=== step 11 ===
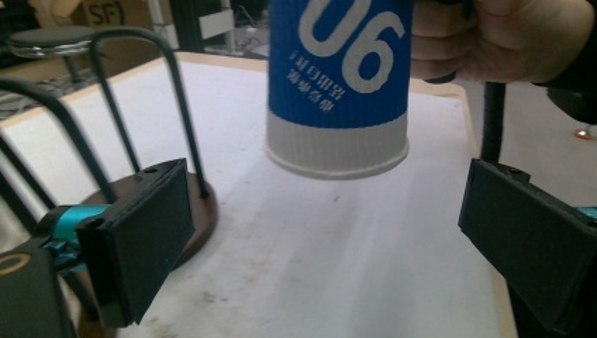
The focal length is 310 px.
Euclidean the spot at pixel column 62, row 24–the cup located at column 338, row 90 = 268.7 centimetres.
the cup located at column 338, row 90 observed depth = 12.2 centimetres.
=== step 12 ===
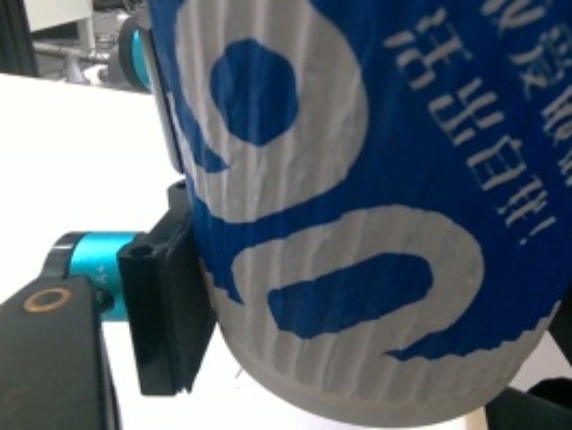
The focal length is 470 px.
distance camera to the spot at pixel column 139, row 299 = 7.9 centimetres.
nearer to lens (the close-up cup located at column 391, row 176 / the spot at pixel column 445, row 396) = The close-up cup located at column 391, row 176.
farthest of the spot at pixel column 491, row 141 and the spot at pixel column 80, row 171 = The spot at pixel column 80, row 171.
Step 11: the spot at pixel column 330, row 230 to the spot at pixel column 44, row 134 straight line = 34.3 centimetres.
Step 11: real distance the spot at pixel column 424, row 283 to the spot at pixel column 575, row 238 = 14.5 centimetres.
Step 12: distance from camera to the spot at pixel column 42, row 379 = 5.6 centimetres.
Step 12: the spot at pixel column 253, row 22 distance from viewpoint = 4.6 centimetres.
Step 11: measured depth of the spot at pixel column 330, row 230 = 22.9 centimetres.
